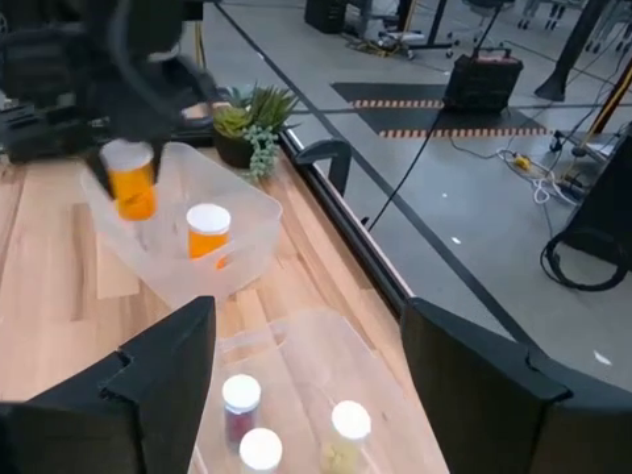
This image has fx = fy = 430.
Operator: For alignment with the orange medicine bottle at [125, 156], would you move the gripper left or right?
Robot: Left.
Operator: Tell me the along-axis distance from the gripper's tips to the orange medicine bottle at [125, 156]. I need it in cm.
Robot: 26 cm.
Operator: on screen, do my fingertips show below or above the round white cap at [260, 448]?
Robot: Above.
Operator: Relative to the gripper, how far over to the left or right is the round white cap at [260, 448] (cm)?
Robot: Left by 2 cm.
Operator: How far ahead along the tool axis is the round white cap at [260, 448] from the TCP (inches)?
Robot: 4 in.
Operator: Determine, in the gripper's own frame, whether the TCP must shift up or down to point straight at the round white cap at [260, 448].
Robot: Down.
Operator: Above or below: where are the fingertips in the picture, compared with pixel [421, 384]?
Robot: Above.
